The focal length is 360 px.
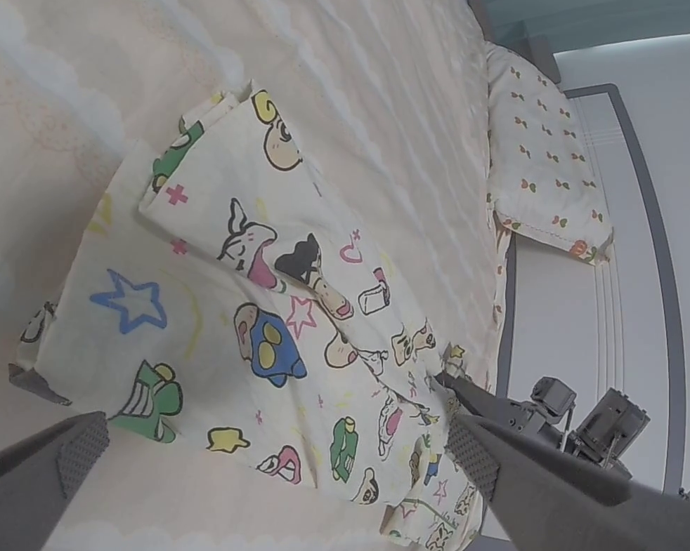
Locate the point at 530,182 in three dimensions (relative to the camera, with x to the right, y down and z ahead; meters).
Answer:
(0.452, -0.214, 0.828)

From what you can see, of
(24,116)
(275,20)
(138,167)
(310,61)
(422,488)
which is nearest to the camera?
(24,116)

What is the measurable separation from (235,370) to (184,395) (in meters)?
0.026

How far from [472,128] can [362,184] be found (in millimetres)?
529

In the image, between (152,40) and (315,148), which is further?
(315,148)

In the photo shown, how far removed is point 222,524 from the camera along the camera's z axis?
168 millimetres

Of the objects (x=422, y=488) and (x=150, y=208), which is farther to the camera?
(x=422, y=488)

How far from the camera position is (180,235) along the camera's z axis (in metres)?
0.120

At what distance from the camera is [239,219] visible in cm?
13.4

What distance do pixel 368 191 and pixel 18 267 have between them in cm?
25.3

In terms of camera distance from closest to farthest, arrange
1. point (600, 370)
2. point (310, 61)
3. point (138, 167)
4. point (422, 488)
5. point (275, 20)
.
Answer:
point (138, 167), point (275, 20), point (310, 61), point (422, 488), point (600, 370)

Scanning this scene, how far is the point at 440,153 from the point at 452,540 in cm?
50.9

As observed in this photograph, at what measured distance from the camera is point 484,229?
0.771 meters

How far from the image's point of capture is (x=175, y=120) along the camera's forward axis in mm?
147

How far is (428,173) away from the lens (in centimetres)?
44.5

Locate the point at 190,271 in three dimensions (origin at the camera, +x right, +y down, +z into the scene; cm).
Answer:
(-5.9, -0.1, 13.0)

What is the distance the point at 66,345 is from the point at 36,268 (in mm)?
41

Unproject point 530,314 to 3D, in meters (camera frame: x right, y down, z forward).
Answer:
(0.492, 0.106, 0.938)

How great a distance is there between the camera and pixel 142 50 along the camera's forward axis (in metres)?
0.129

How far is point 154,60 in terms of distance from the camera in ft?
0.441

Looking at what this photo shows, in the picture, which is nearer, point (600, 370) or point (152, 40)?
point (152, 40)

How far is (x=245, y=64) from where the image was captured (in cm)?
18.2

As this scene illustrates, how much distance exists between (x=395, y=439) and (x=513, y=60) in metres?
1.149
